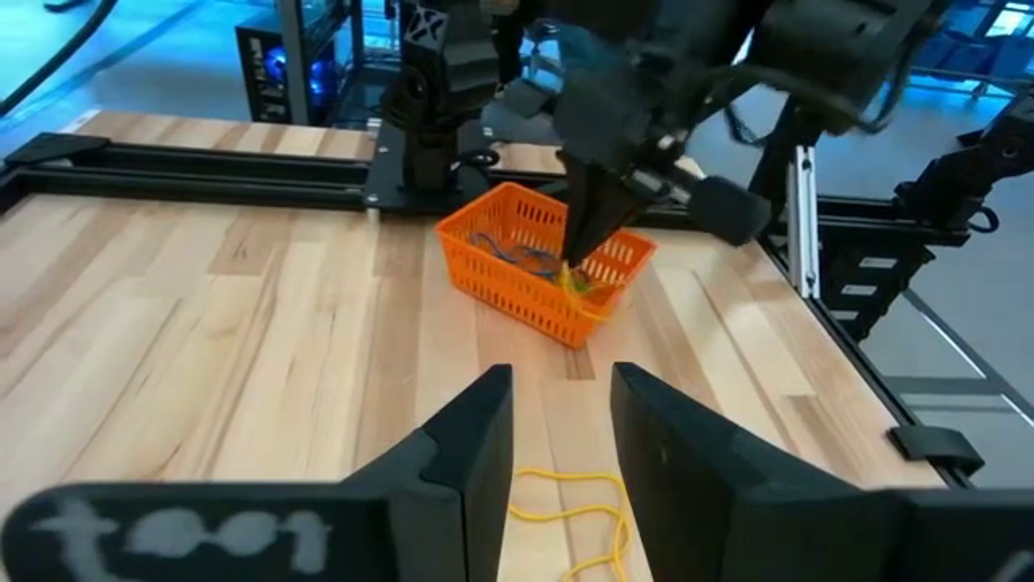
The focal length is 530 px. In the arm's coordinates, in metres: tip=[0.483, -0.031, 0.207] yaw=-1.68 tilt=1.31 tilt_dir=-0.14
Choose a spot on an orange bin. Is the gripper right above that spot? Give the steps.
Orange bin: at (542, 257)
Going straight down, the gripper lands: below the image
Gap right in the image ≈ 0.030 m
Gap up in the image ≈ 0.340 m
Image right, in the arm's axes = (cos(yaw), sin(yaw)) = (cos(-1.68), sin(-1.68)) = (-0.109, -0.994)
Image up, in the arm's axes = (-sin(yaw), cos(yaw)) = (0.994, -0.109)
Move = gap right * image right + gap up * image up = 0.030 * (-0.109, -0.994) + 0.340 * (0.994, -0.109) = (0.335, -0.067) m
New position = tip + move = (0.483, -0.031) + (0.335, -0.067) = (0.818, -0.098) m
Distance to move = sqrt(0.335^2 + (-0.067)^2) = 0.342 m
Lined up (within 0.02 m)? 0.342 >= 0.02, so no
